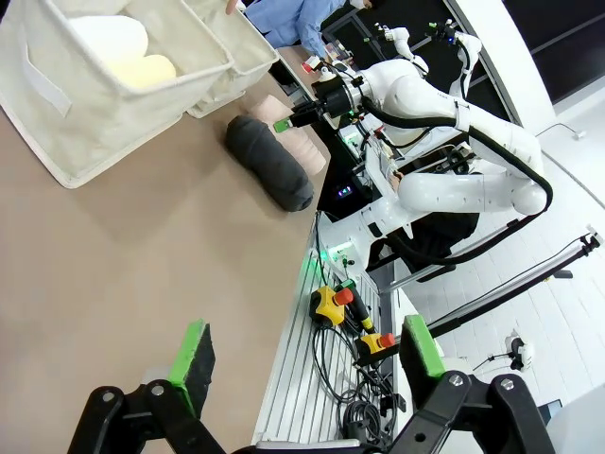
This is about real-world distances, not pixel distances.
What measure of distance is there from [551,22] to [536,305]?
3.44m

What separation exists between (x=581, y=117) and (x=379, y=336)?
4.06 m

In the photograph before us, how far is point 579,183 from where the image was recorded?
2.40m

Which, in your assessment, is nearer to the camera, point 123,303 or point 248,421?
point 123,303

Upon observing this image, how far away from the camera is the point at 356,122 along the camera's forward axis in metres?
2.09

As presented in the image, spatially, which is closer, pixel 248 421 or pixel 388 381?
pixel 248 421

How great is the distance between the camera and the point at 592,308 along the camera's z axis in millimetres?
1607

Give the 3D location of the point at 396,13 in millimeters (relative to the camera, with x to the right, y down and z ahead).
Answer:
(1225, -2828, 3672)

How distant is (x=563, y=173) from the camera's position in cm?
263.4

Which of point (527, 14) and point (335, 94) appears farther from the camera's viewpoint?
point (527, 14)

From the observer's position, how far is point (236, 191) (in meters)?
0.56

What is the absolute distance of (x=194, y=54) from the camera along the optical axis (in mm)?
469

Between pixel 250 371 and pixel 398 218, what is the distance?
733 mm

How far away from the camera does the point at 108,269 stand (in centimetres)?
30.4

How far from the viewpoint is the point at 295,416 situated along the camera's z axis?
0.61 metres

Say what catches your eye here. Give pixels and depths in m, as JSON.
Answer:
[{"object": "yellow towel", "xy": [151, 72], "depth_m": 0.388}]

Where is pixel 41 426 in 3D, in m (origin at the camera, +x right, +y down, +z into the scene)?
(-0.201, 0.149, 0.177)

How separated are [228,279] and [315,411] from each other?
409 mm
